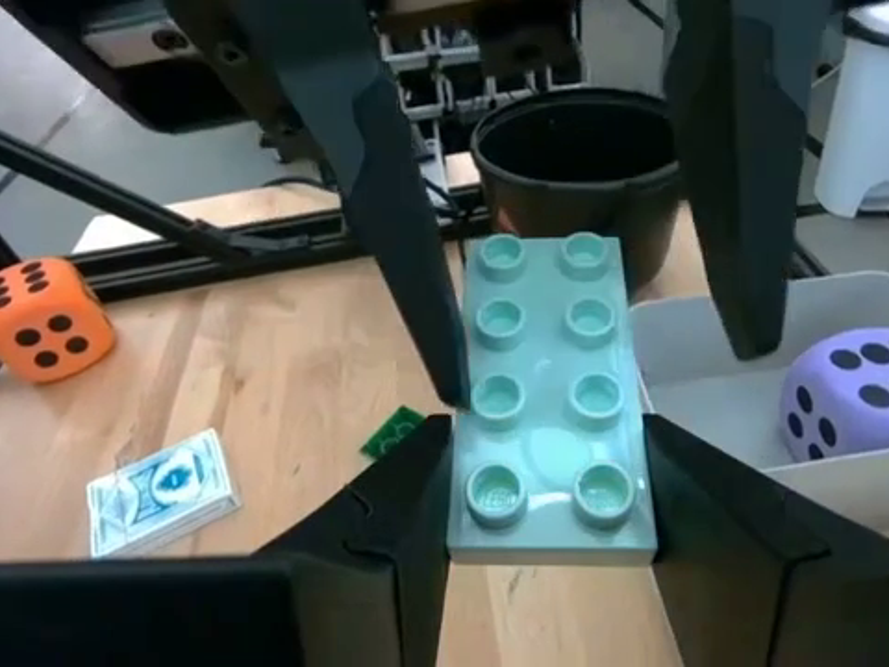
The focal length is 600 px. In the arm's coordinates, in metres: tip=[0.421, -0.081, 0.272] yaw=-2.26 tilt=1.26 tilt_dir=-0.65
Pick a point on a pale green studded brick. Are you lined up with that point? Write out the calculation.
Pale green studded brick: pixel (545, 401)
Where the gripper would land if lowered straight down: (545, 438)
Offset right in the image ≈ 0.001 m
Offset up in the image ≈ -0.001 m
Image right, in the arm's axes = (cos(yaw), sin(yaw)) = (cos(-2.26), sin(-2.26)) = (-0.636, -0.772)
Image up, in the arm's axes = (-sin(yaw), cos(yaw)) = (0.772, -0.636)
Move = offset right × image right + offset up × image up = 0.001 × (-0.636, -0.772) + (-0.001) × (0.772, -0.636) = (-0.001, 0.000) m
Goal = tip + move = (0.421, -0.081) + (-0.001, 0.000) = (0.420, -0.081) m
Length of the move = √((-0.001)² + 0.000²) = 0.001 m
Lined up (within 0.02 m)? 0.001 < 0.02, so yes
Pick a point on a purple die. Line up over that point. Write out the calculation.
Purple die: pixel (873, 393)
Where the gripper would land if lowered straight down: (545, 438)
Offset right in the image ≈ 0.184 m
Offset up in the image ≈ 0.161 m
Image right, in the arm's axes = (cos(yaw), sin(yaw)) = (cos(-2.26), sin(-2.26)) = (-0.636, -0.772)
Image up, in the arm's axes = (-sin(yaw), cos(yaw)) = (0.772, -0.636)
Move = offset right × image right + offset up × image up = 0.184 × (-0.636, -0.772) + 0.161 × (0.772, -0.636) = (0.007, -0.244) m
Goal = tip + move = (0.421, -0.081) + (0.007, -0.244) = (0.428, -0.325) m
Length of the move = √(0.007² + (-0.244)²) = 0.244 m
Lined up before the move (within 0.02 m)? 0.244 ≥ 0.02, so no
